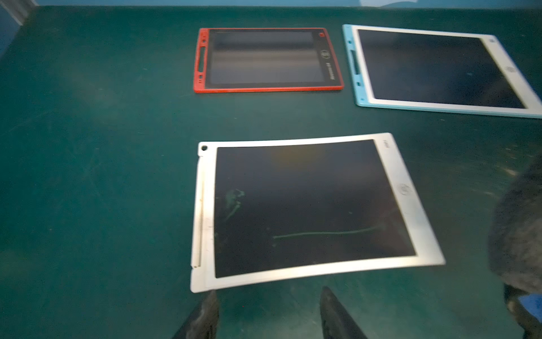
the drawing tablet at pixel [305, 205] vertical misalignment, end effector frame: Down 2.6 cm.
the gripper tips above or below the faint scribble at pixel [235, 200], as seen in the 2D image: Below.
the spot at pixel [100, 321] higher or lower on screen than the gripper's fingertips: Lower.
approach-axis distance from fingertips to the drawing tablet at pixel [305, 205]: 11.4 cm.
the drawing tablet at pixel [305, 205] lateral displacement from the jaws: Right 4.2 cm.
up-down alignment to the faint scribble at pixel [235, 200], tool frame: Down 2.1 cm.
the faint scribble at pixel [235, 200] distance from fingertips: 12.3 cm.
